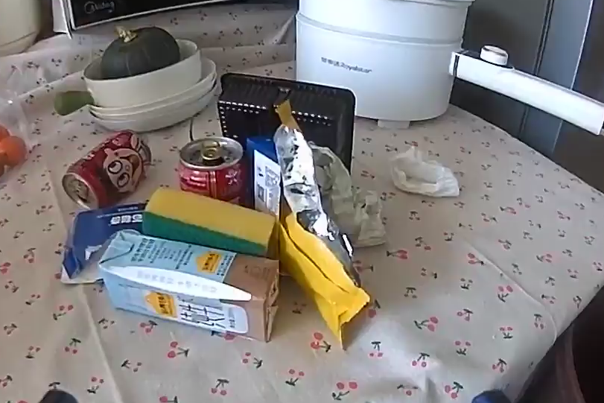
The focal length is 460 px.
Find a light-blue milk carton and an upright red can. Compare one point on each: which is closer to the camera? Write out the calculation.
Light-blue milk carton: pixel (189, 287), depth ≈ 28.5 cm
Upright red can: pixel (213, 167), depth ≈ 31.6 cm
Comparison: 28.5 < 31.6
Closer to the camera: light-blue milk carton
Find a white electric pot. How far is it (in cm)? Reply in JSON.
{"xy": [379, 45], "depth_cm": 46.9}
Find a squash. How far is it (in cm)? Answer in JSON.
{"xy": [140, 54], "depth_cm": 48.9}
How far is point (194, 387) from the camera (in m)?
0.283
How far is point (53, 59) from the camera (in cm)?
54.3
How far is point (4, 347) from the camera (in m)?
0.297
